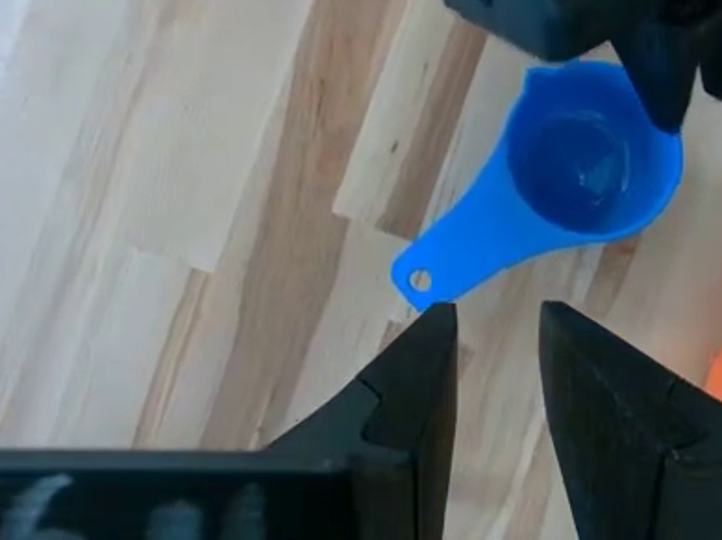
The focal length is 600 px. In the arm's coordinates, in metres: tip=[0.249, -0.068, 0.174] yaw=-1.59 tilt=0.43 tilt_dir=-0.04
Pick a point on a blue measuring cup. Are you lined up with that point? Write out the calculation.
Blue measuring cup: pixel (580, 176)
Spot straight below the gripper: (468, 296)
Gap right in the image: about 0.053 m
Gap up in the image: about 0.057 m
Image right, in the arm's axes = (cos(yaw), sin(yaw)) = (cos(-1.59), sin(-1.59)) = (-0.019, -1.000)
Image up, in the arm's axes = (-sin(yaw), cos(yaw)) = (1.000, -0.019)
Move = gap right * image right + gap up * image up = 0.053 * (-0.019, -1.000) + 0.057 * (1.000, -0.019) = (0.056, -0.054) m
Goal = tip + move = (0.249, -0.068) + (0.056, -0.054) = (0.305, -0.122) m
Distance to move = sqrt(0.056^2 + (-0.054)^2) = 0.078 m
Lined up (within 0.02 m)? 0.078 >= 0.02, so no
